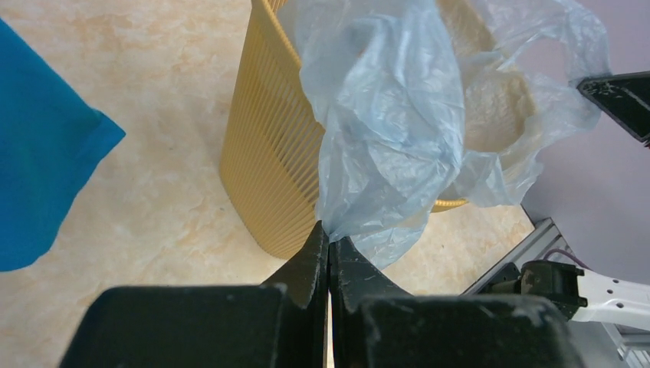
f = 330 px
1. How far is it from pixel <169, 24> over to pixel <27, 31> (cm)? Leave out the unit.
18.0
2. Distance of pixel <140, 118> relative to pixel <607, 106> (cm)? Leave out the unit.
55.0
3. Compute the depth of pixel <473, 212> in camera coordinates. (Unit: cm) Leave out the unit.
67.3
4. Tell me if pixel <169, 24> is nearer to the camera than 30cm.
No.
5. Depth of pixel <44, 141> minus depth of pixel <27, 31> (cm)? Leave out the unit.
-25.8
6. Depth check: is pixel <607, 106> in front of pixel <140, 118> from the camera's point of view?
Yes.
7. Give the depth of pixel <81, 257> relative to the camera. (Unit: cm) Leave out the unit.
36.3
